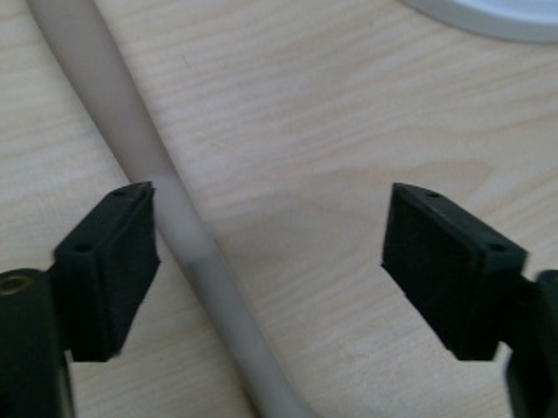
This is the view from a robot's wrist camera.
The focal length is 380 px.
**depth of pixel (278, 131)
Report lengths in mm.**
154

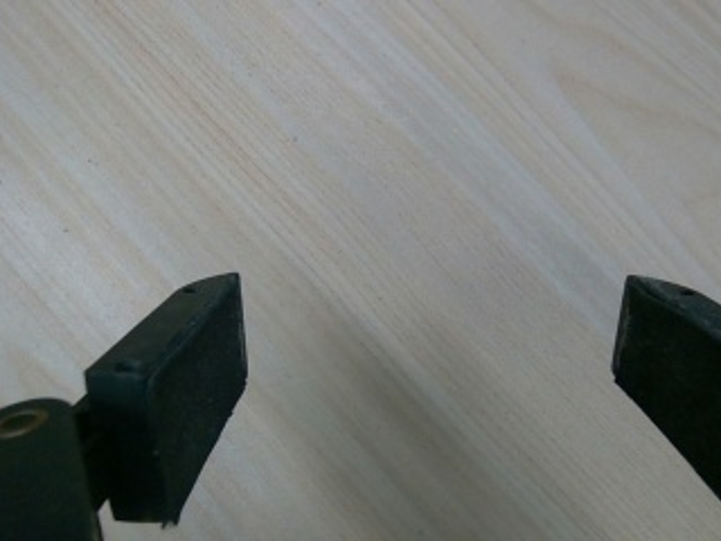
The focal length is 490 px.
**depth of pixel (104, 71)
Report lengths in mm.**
151

